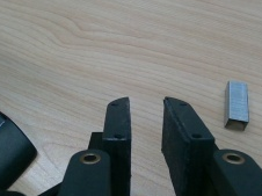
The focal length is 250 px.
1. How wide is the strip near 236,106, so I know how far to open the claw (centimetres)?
1.4
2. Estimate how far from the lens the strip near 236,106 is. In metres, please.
0.163
